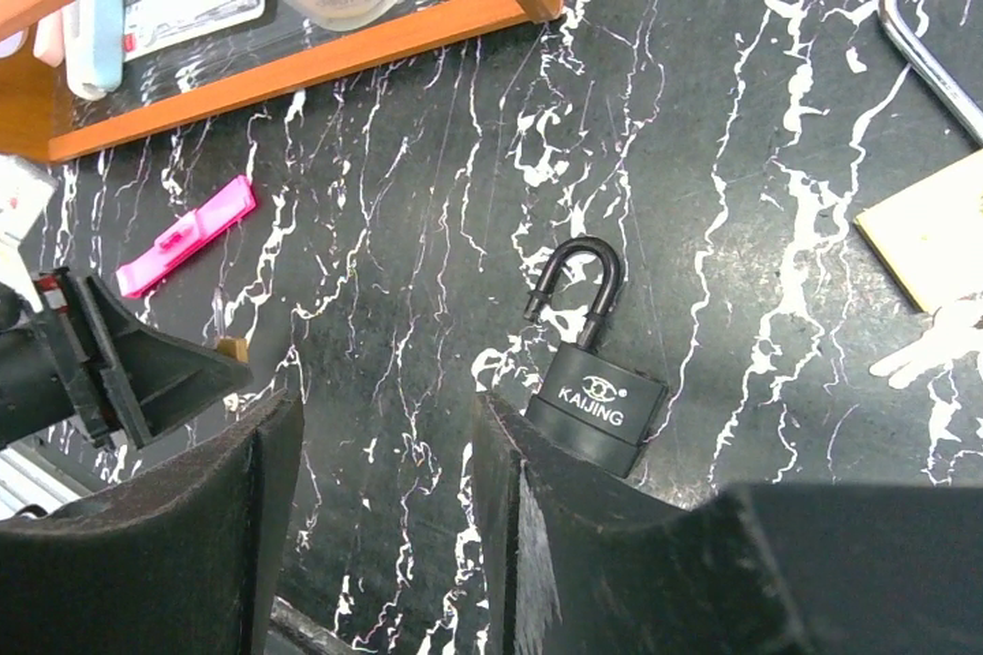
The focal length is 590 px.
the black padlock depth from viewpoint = 279 millimeters
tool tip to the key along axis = 61 millimeters
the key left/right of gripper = right
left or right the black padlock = right
